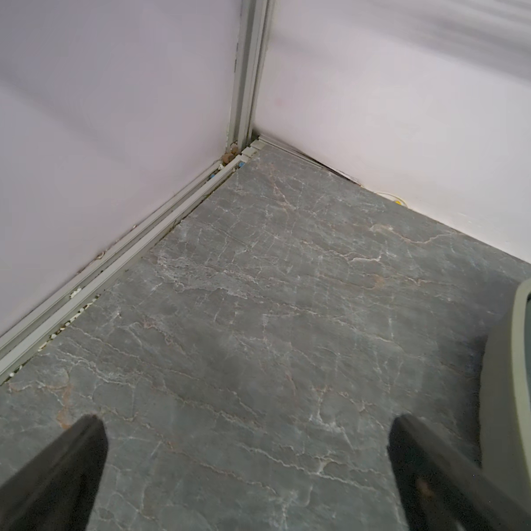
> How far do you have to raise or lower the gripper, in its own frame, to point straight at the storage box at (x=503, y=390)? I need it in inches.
3.4 inches down.
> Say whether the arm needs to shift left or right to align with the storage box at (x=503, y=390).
Right.
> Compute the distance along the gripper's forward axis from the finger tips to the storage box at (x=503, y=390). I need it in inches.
3.6 inches.
